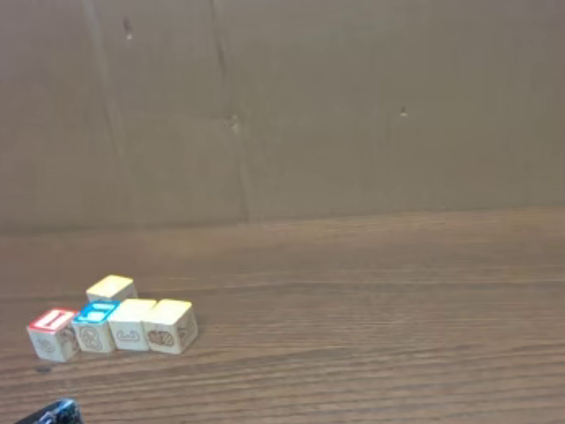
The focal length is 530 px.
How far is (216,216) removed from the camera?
2.189 ft

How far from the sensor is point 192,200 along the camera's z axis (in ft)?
2.18

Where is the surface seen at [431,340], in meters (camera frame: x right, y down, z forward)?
(0.114, 0.099, 0.392)

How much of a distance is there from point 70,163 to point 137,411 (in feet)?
1.30

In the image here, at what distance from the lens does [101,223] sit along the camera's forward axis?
0.70 metres

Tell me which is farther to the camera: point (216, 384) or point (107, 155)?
point (107, 155)

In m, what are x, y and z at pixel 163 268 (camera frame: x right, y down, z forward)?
(-0.124, 0.060, 0.568)

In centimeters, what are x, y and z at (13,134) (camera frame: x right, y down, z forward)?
(-32.3, -9.3, 67.5)

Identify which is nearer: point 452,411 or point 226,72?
point 452,411

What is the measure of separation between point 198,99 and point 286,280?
0.778ft

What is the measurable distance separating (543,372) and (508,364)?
23mm

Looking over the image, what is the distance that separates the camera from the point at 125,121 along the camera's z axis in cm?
63.8

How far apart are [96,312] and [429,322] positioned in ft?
0.89

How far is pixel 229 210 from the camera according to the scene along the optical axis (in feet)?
2.17

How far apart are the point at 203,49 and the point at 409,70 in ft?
0.73

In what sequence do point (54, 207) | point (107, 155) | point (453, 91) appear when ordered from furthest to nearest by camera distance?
point (54, 207)
point (107, 155)
point (453, 91)

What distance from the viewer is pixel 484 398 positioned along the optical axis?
329 millimetres

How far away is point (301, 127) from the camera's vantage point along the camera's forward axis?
60.1 centimetres

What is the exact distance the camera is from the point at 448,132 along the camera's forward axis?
1.873 ft

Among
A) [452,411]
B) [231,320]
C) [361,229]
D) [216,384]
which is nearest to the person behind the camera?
[452,411]

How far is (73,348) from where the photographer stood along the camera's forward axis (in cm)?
44.3

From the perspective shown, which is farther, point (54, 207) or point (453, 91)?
point (54, 207)

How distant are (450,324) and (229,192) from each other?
0.33m
